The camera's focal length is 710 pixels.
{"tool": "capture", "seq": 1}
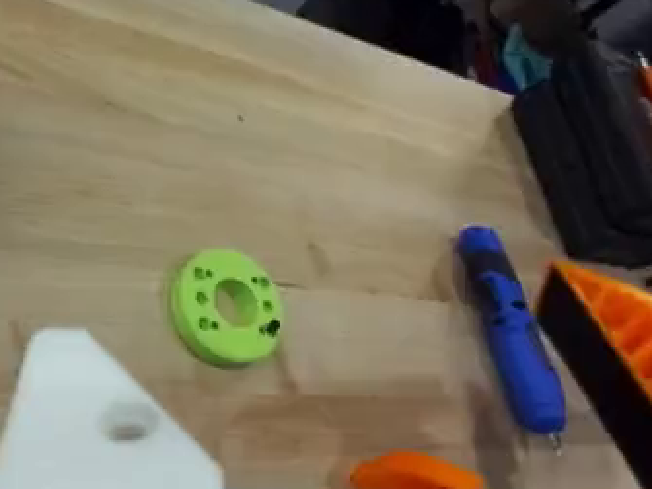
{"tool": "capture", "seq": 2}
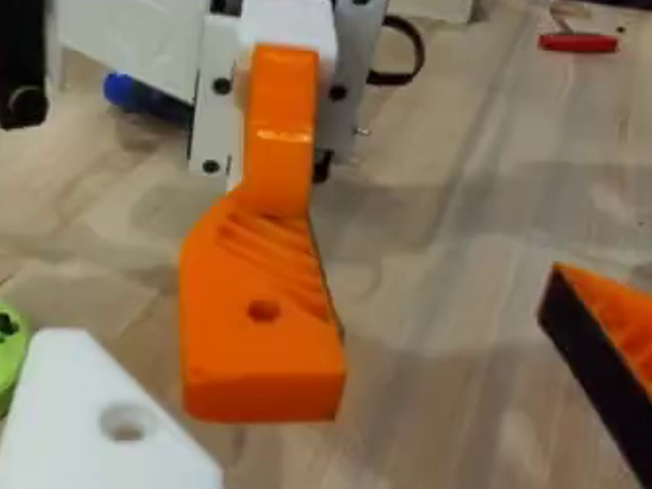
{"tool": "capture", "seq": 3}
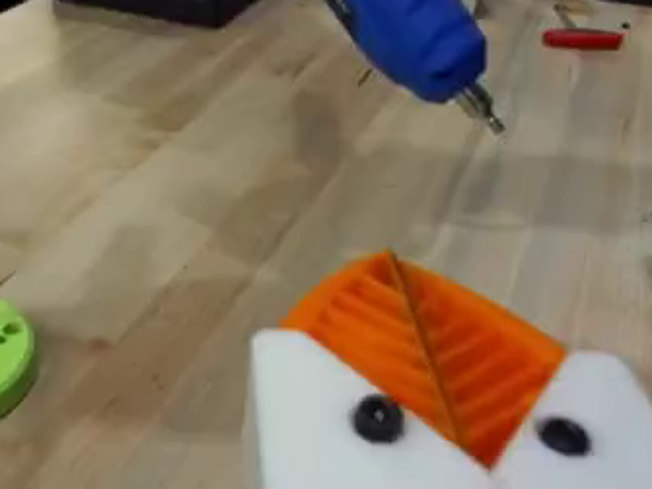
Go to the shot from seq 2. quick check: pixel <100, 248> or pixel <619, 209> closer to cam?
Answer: pixel <100, 248>
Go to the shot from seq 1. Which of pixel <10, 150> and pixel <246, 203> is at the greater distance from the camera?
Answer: pixel <246, 203>
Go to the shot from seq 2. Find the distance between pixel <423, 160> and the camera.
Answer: 58.1 centimetres
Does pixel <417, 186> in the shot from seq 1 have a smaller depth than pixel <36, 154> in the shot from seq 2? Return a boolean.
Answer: false
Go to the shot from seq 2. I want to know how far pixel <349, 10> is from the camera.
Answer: 26.1 centimetres
